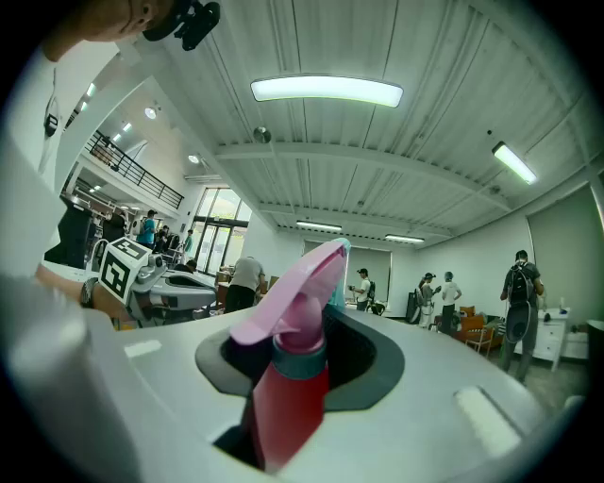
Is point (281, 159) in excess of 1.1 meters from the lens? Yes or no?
yes

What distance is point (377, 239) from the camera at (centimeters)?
Somewhere near 516.0 centimeters.

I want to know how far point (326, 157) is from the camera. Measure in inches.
Its depth is about 65.2 inches.

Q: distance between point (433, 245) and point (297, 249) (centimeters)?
~485.8 centimeters

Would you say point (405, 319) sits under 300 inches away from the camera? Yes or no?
yes

